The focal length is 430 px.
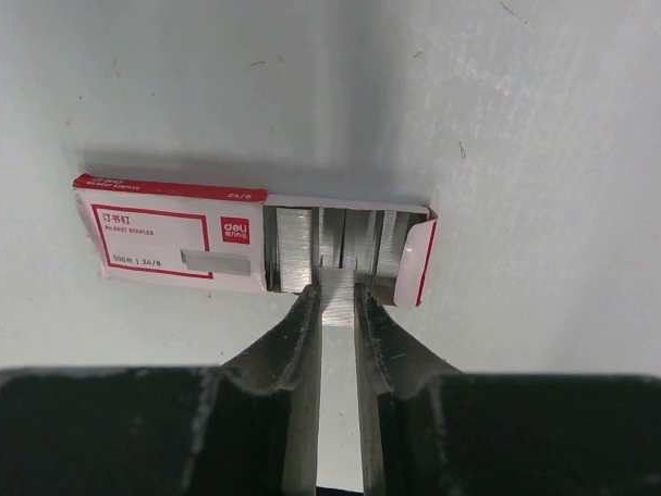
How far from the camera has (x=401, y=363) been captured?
80 millimetres

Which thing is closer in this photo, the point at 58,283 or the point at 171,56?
the point at 171,56

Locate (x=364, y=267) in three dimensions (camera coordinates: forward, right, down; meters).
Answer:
(0.158, 0.013, 0.007)

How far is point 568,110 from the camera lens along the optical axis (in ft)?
0.41

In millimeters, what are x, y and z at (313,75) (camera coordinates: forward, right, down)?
(130, -5, -53)

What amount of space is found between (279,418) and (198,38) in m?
0.12

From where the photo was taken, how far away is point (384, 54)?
12.4 cm

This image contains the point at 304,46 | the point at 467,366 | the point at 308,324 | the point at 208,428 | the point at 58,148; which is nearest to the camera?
the point at 208,428

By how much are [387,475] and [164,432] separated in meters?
0.04

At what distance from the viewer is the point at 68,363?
214 mm

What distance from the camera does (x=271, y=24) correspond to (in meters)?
0.12

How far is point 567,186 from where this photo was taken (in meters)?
0.14

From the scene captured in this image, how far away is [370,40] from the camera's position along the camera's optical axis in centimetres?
12.3

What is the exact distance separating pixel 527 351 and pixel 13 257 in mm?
221

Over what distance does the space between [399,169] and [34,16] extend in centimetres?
12.2

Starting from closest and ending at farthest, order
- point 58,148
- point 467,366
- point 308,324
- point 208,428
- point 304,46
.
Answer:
point 208,428 → point 308,324 → point 304,46 → point 58,148 → point 467,366

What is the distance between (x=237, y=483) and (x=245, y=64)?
11.9 centimetres

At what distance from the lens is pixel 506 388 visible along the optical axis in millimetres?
33

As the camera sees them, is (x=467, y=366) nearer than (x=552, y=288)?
No

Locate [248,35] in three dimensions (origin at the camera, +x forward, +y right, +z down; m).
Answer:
(0.126, -0.024, -0.063)

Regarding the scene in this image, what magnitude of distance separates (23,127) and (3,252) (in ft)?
0.20

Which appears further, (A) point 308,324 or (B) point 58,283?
(B) point 58,283

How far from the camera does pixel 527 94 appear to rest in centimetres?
12.5
